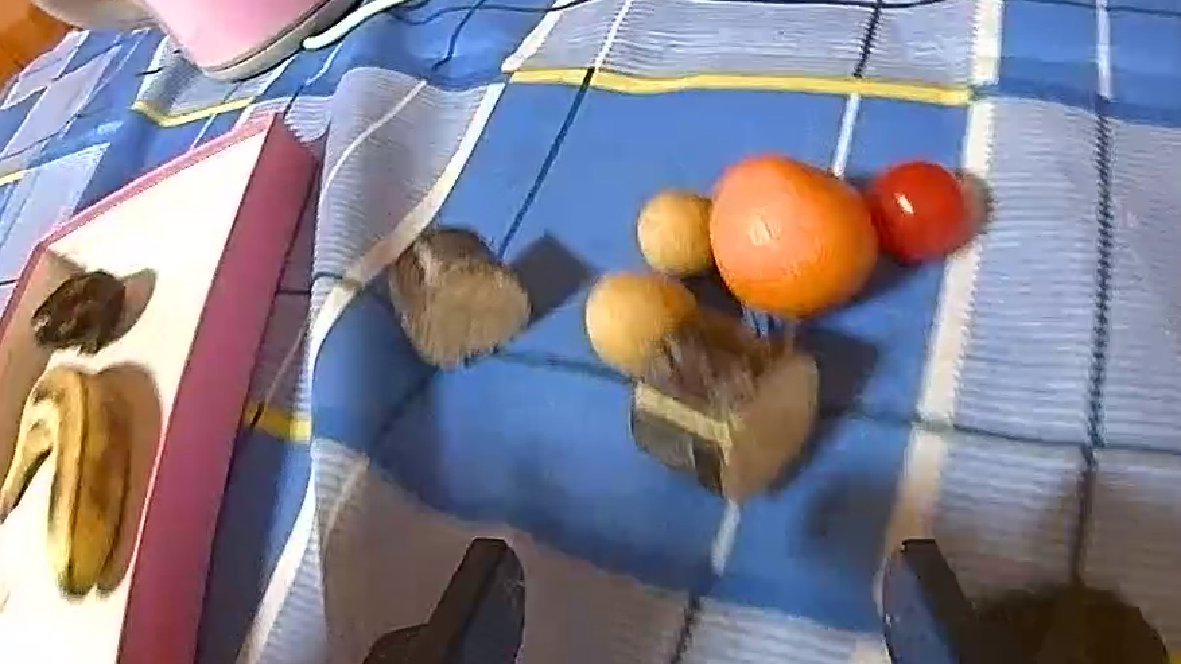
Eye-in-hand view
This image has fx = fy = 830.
Suppose the image is rotated so its left edge becomes the top edge. Would the spotted banana be below or above the grey-brown chunk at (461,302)? Answer in JSON.
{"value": "above"}
Suppose this picture is shown in an ordinary, unmirrored preview. Does the spotted banana appear on the left or right side of the red tomato at (917,205)? Answer in JSON.
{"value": "left"}
Which direction, right or left from the camera's perspective, does the grey-brown chunk travel if someone pushes it directly away from the red tomato at (917,205)? Answer in JSON.
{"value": "left"}
